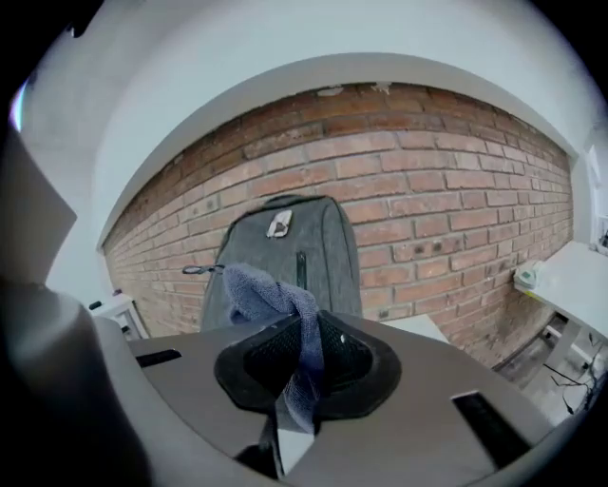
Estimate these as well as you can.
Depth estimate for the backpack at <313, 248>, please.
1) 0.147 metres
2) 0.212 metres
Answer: 2
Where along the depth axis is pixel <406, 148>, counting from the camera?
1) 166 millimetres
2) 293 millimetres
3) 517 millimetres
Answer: 2
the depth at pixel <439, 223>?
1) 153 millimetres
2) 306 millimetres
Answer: 2
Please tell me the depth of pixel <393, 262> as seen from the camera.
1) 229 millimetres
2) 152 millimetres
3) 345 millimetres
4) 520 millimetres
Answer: 3
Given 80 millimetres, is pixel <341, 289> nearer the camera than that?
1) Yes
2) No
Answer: 2
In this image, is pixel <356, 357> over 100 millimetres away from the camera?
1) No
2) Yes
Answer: 1
